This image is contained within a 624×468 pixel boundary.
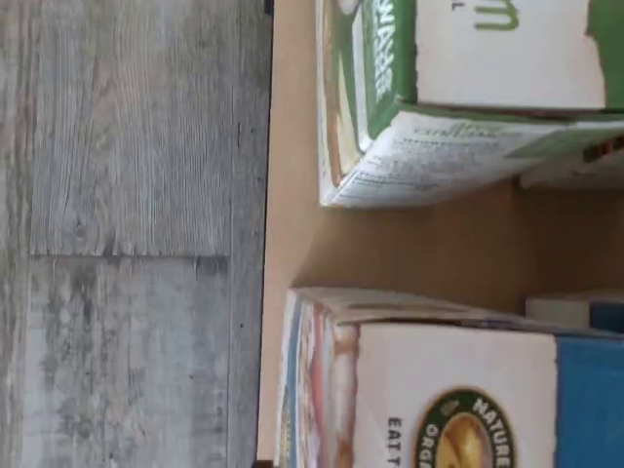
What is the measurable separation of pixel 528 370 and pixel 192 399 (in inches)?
12.19

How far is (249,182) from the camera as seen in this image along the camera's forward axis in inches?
15.91

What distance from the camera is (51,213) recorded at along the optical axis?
396mm

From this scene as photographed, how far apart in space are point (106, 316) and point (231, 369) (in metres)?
0.09

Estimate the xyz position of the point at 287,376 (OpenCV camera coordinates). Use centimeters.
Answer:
(-1.4, 5.4, 24.2)

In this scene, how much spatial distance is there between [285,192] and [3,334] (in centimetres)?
21.9

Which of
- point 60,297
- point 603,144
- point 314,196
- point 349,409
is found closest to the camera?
point 349,409

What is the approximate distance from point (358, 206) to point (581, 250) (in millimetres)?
131

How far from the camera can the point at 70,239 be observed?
1.299 ft

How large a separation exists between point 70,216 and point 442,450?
13.51 inches

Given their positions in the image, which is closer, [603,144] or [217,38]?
[603,144]

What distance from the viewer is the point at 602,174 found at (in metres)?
0.28

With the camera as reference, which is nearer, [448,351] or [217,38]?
[448,351]

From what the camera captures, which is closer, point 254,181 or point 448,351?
point 448,351

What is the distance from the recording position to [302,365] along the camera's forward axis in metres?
0.20

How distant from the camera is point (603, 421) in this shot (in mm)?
123

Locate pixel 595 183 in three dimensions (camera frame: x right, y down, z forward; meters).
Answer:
(0.142, -0.031, 0.305)

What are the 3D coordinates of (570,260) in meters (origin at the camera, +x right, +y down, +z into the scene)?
(0.141, 0.009, 0.332)

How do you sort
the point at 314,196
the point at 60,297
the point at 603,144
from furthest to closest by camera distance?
the point at 60,297, the point at 314,196, the point at 603,144

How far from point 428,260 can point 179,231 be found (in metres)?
0.17

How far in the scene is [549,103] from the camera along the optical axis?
126 millimetres

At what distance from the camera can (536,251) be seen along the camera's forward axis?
0.33 metres

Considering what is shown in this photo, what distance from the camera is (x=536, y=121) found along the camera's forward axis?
13.1 cm
